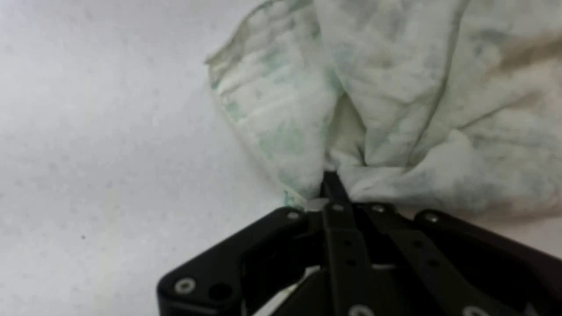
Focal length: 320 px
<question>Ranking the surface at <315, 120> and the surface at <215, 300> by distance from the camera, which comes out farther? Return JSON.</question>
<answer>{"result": "surface at <315, 120>"}</answer>
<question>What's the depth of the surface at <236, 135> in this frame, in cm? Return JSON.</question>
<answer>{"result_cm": 16.0}</answer>
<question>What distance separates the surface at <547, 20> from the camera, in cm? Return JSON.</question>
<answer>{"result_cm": 12.8}</answer>
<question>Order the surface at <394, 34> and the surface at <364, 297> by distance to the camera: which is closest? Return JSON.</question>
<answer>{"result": "surface at <364, 297>"}</answer>
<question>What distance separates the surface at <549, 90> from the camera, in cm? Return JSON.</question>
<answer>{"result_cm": 13.6}</answer>
